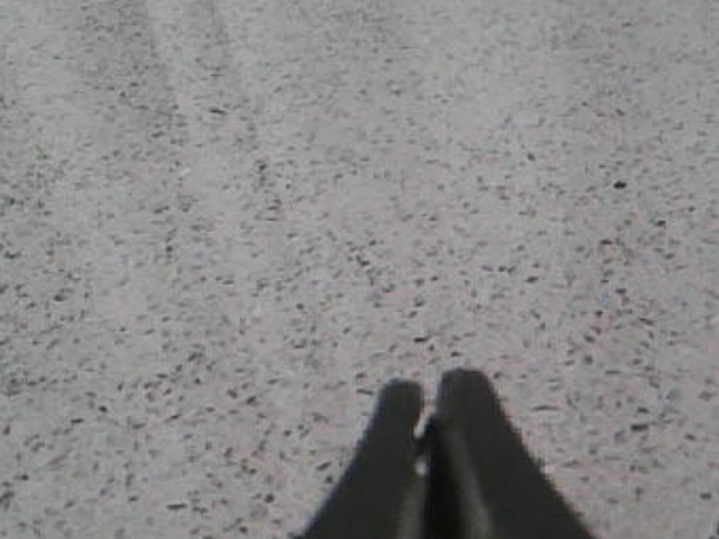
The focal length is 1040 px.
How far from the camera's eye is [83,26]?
0.38m

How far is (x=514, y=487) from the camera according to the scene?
0.09 m

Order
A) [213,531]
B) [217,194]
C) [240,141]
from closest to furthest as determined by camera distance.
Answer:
[213,531] → [217,194] → [240,141]

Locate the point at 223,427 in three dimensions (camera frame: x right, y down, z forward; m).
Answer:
(-0.026, 0.031, 0.212)

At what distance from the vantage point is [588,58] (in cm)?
31.7

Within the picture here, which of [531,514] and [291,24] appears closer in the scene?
[531,514]

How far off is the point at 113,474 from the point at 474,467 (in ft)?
0.42

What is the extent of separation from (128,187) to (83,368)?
0.234ft

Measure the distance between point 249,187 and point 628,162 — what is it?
10.1 cm

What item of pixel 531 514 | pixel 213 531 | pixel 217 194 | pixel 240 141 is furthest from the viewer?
pixel 240 141

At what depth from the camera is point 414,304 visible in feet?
0.77

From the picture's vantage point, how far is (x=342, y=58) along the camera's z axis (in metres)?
0.34

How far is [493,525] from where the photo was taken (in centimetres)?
8.5

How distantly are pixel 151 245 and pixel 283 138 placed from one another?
0.06 metres

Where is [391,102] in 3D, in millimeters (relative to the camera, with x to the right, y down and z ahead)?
(9, -50, 310)

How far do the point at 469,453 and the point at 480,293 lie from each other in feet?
0.45

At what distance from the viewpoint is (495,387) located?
0.689ft

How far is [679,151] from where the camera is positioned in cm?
26.8

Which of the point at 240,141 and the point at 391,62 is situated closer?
the point at 240,141

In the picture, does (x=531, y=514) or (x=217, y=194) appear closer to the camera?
(x=531, y=514)

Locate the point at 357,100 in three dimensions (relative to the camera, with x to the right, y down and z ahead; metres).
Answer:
(-0.001, -0.051, 0.312)

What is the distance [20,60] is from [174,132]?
0.09 meters

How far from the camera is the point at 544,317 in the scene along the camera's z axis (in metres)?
0.22
